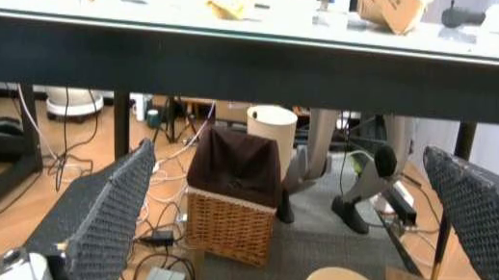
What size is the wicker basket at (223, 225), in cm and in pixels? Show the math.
Actual size: about 28.3 cm
Edge pixels: (189, 217), (269, 237)
Size in pixels = sqrt((269 - 189)^2 + (237 - 217)^2) = 82 px
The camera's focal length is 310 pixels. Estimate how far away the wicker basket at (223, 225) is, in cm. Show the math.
Distance = focal length * actual size / size in pixels = 310 * 28.3 / 82 = 107.0 cm
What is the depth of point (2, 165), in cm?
172.7
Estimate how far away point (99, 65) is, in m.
0.26
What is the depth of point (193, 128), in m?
2.45
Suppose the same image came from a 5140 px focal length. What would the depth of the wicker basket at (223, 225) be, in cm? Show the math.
Distance = focal length * actual size / size in pixels = 5140 * 28.3 / 82 = 1773.9 cm
